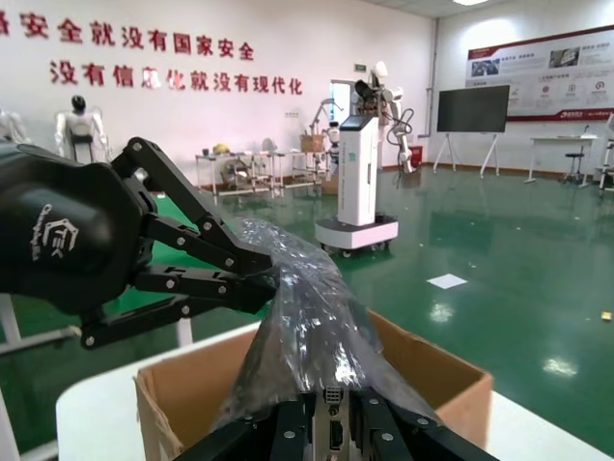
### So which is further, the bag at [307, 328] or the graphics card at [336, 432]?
the bag

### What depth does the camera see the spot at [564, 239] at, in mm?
3499 mm

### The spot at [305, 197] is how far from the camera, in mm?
5356 mm

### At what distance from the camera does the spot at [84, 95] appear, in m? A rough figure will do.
4.58 m

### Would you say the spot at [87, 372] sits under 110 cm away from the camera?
no

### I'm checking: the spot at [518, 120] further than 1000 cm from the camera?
no

